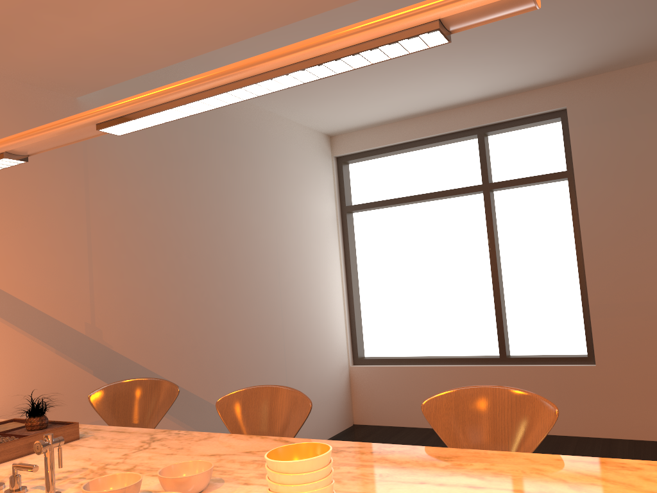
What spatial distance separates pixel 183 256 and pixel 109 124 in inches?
101

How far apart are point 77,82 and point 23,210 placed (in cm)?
74

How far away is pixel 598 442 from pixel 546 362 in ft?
2.44

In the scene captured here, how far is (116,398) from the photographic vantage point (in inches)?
103

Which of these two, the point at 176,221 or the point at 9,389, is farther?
the point at 176,221

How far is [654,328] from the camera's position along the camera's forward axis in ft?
14.8

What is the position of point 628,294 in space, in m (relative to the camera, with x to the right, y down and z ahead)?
(2.43, 0.39, 4.60)

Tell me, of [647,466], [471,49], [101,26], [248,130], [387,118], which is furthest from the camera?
[387,118]

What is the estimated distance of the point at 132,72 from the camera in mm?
2959

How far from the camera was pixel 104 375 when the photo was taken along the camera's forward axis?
323 cm

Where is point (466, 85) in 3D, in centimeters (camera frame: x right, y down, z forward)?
(116, -135, 476)

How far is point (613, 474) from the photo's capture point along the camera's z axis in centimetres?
130

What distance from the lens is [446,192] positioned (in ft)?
18.0

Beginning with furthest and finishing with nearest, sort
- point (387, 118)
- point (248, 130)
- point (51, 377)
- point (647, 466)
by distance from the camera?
point (387, 118), point (248, 130), point (51, 377), point (647, 466)

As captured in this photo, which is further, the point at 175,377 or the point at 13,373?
the point at 175,377

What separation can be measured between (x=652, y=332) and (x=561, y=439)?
1.14 metres

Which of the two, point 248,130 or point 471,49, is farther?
point 248,130

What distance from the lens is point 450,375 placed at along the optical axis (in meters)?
5.33

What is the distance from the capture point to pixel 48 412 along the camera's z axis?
9.53ft

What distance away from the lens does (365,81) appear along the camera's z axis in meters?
4.49

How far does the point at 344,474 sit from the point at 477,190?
167 inches

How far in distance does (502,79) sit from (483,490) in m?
4.08

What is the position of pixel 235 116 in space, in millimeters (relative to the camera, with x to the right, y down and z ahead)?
(-746, -1046, 4581)
